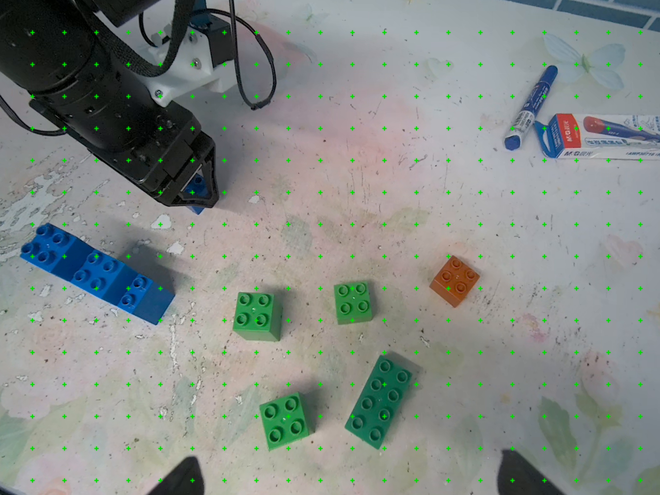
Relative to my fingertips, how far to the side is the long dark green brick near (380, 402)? right 2.9 centimetres
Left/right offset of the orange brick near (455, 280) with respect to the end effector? right 10.1 centimetres
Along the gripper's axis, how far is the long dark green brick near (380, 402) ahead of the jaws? 13.5 centimetres
